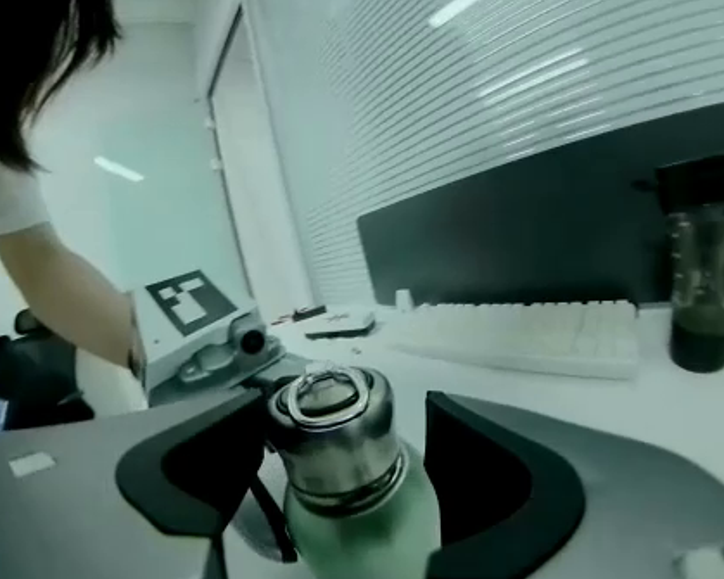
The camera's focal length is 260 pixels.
distance the steel lid seen at (327,436) and the point at (242,89)
[meters] No need to be exact. Digits only.
Answer: 2.03
How far into the scene is the steel lid seen at (327,436), counting from the camera in meters? No need to be exact. Digits only.
Answer: 0.08
Has the point at (265,310) got more than 4 m of space between it and the camera? (Y/N)
Answer: N.
Need depth of the point at (256,403) from the camera. [meters] No need to be exact. Digits only.
Answer: 0.08
I'm trying to figure out how much farther back the point at (242,89) is than the point at (412,434). Any idea in meters? No need to be exact. Digits only.
Answer: 1.11
Estimate the camera's range to the point at (529,303). [meters] No need to be exact. Digits only.
Answer: 0.39
Give me the range from the camera to the point at (187,389). [meters] No need to be exact. Digits only.
Answer: 0.14
From this vantage point, how far off is the point at (546,61) in meters? No need to be exact. Digits only.
Answer: 0.26
